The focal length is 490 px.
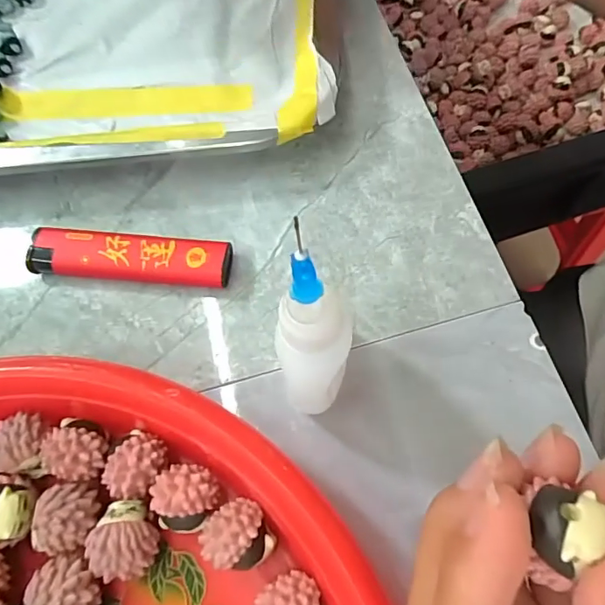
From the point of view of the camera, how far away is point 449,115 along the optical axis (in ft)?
1.651

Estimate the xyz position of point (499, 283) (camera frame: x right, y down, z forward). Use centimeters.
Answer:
(7.3, -0.7, 18.0)

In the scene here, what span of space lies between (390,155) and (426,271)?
0.182ft

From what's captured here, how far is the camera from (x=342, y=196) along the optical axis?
20.0cm

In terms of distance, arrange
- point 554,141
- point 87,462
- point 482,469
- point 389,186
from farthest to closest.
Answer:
point 554,141
point 389,186
point 87,462
point 482,469

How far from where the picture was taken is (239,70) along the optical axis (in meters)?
0.226

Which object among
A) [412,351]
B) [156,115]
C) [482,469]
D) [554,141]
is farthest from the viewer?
[554,141]

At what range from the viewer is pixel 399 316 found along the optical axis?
0.586ft

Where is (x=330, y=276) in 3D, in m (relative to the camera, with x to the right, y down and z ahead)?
(0.011, -0.010, 0.186)

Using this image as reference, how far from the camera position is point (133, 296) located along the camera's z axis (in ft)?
0.621

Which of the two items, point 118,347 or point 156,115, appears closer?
point 118,347

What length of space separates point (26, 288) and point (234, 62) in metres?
0.136

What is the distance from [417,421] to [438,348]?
0.027 metres

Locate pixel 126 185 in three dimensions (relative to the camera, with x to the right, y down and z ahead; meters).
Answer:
(-0.076, -0.050, 0.209)

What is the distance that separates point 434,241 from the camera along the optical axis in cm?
18.9

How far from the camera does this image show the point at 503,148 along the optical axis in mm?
479

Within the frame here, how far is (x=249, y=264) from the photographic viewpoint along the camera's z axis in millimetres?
191

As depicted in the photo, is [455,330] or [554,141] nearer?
[455,330]

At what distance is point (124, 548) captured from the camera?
0.139 metres

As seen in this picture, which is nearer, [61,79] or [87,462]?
[87,462]

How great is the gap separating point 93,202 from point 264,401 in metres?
0.115

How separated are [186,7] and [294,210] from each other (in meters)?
0.127

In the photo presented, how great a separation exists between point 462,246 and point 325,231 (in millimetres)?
53
